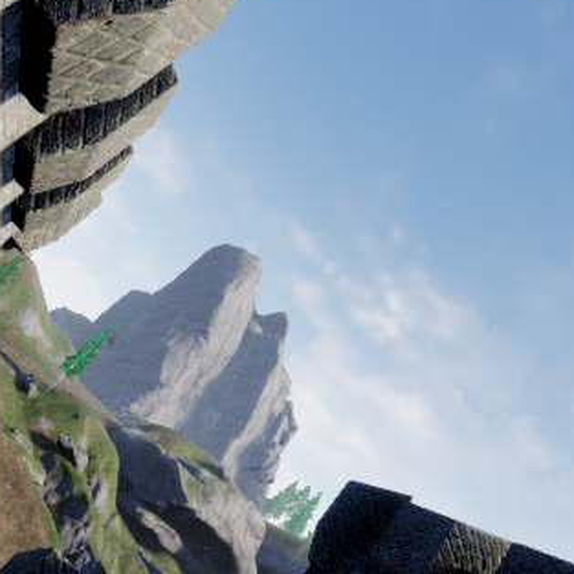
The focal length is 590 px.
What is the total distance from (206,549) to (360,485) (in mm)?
76598

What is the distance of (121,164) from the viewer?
27.5ft

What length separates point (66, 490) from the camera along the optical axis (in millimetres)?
57409

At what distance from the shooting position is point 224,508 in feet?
266

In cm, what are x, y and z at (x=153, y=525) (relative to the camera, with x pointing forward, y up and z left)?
(7434, -2903, 1689)

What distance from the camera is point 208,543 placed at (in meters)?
81.1

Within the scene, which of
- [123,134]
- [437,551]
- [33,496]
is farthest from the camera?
[33,496]

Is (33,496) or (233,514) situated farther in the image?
(233,514)

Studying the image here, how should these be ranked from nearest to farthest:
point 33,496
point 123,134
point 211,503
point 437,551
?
point 123,134 < point 437,551 < point 33,496 < point 211,503

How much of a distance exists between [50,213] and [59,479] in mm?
57101

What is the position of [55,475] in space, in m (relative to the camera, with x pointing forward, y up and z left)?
(58.34, -18.38, 23.06)

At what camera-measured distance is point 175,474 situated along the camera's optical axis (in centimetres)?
7741

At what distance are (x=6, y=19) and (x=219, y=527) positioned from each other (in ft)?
274

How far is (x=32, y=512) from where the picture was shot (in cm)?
4528

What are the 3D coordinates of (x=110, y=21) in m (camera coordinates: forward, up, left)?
(3.34, 1.61, 1.07)

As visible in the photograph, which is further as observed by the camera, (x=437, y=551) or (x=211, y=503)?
(x=211, y=503)

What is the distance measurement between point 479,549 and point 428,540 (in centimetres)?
89

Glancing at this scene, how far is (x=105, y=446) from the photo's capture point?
72858 millimetres

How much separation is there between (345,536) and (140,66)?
10.9 meters

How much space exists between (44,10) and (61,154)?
261 centimetres

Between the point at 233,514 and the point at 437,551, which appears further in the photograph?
the point at 233,514

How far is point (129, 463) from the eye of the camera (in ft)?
256

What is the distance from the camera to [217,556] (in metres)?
82.2
